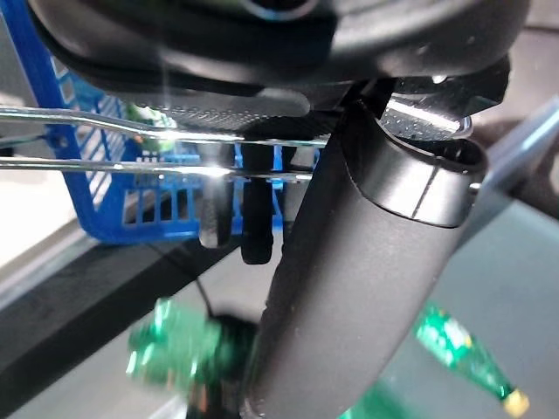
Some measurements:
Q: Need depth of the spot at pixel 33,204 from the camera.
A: The spot at pixel 33,204 sits about 63.9 centimeters away.
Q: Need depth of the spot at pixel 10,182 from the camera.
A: The spot at pixel 10,182 sits about 58.9 centimeters away.
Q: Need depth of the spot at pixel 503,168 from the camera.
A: The spot at pixel 503,168 sits about 50.0 centimeters away.
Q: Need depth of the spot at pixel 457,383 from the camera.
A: The spot at pixel 457,383 sits about 55.7 centimeters away.
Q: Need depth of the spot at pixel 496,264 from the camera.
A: The spot at pixel 496,264 sits about 67.2 centimeters away.
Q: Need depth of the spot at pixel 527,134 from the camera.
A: The spot at pixel 527,134 sits about 52.8 centimeters away.
